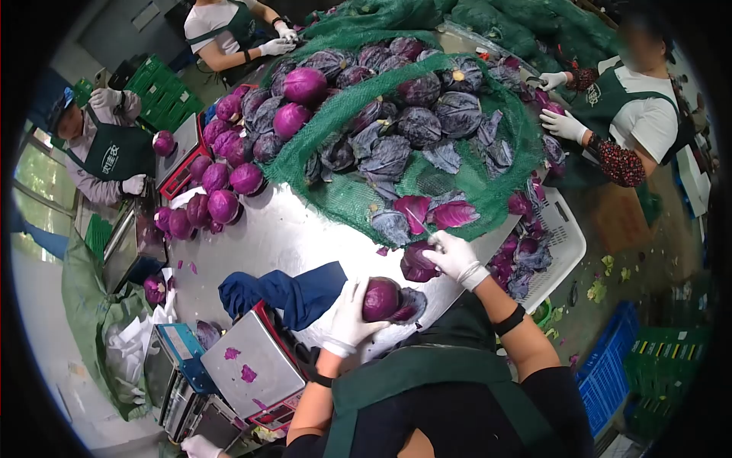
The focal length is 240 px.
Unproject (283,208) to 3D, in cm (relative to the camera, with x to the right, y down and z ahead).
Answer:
(-24.7, -5.0, 64.4)

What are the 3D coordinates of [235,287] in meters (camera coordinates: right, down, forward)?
(-0.390, 0.181, 0.589)

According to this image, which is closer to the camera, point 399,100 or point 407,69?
point 407,69

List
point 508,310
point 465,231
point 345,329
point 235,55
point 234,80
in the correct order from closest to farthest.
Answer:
point 508,310 < point 345,329 < point 465,231 < point 235,55 < point 234,80

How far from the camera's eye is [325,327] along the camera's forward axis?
0.55m

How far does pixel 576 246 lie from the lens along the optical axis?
2.367 feet

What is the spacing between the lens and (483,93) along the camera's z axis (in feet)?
2.11

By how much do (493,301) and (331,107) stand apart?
1.703 feet

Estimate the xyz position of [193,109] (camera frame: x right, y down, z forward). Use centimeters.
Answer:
(-208.6, -139.1, 194.9)

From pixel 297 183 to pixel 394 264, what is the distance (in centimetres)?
30.2

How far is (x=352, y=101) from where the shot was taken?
1.535 feet

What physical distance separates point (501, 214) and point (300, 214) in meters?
0.54

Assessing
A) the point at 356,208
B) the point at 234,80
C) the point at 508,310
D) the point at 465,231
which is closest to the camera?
the point at 508,310

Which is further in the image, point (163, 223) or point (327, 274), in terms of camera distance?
point (163, 223)

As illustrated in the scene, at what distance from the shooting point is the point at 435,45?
25.64 inches

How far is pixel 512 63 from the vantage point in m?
0.60

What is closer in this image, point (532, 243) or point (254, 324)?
point (254, 324)

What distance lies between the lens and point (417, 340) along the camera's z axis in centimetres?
48.4

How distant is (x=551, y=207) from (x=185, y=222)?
1.46m

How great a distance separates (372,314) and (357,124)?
426 mm

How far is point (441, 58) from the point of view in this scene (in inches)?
18.54

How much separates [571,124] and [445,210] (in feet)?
1.75

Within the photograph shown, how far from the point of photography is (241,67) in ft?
2.72
